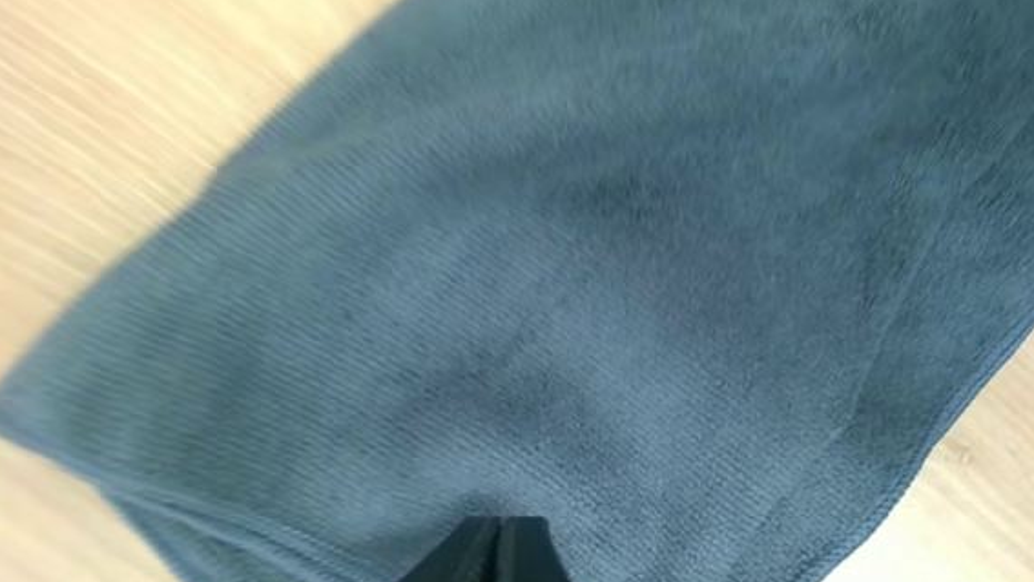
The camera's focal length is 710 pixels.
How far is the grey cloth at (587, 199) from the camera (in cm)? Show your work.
True span ≈ 21.0 cm
Opposite edges: (395, 10), (892, 500)
Apparent span = √((892 − 395)² + (500 − 10)²) = 698 px
Distance = focal length × true span / apparent span = 710 × 21.0 / 698 = 21.4 cm
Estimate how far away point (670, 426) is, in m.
0.20
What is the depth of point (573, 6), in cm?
20.1
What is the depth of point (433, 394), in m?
0.19
